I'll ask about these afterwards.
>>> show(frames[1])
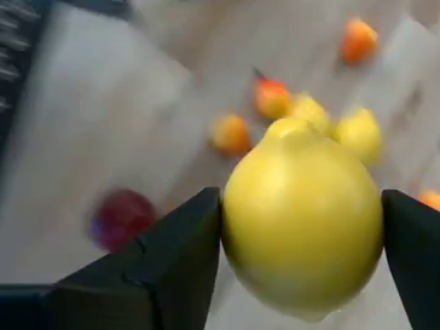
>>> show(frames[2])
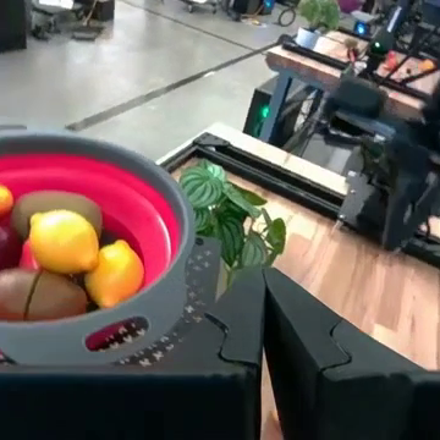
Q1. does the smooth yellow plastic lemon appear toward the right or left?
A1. left

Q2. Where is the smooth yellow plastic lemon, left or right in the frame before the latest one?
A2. right

